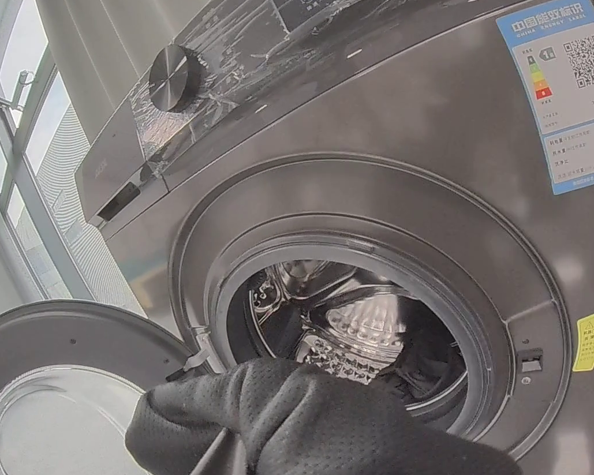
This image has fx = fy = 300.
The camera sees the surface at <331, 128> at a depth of 21.0 centimeters.
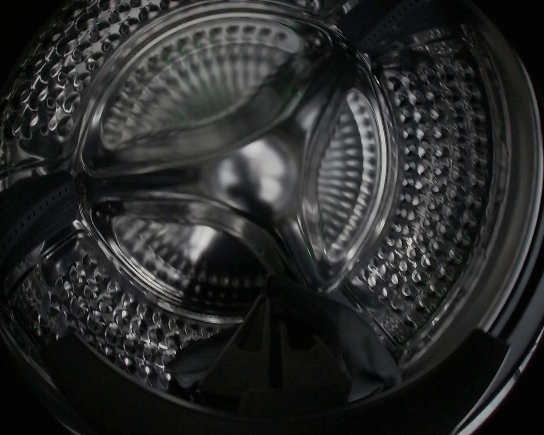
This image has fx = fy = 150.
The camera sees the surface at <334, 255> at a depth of 25.5 centimeters.
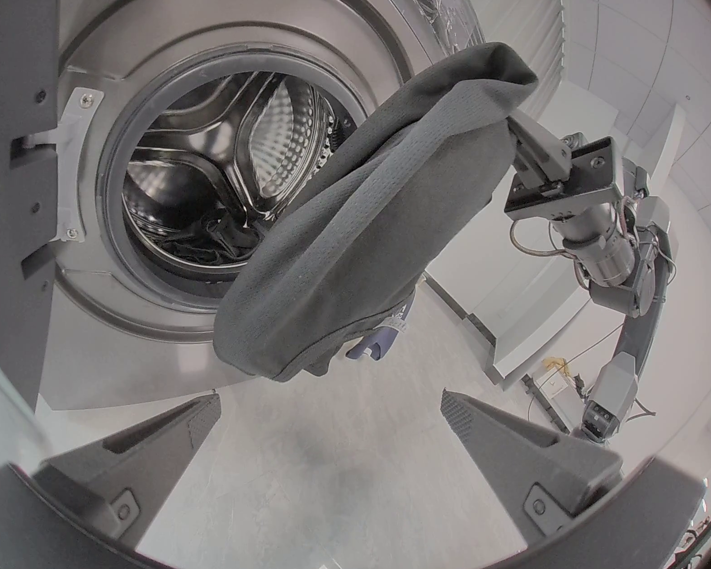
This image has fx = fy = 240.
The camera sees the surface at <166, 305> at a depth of 23.6 centimeters.
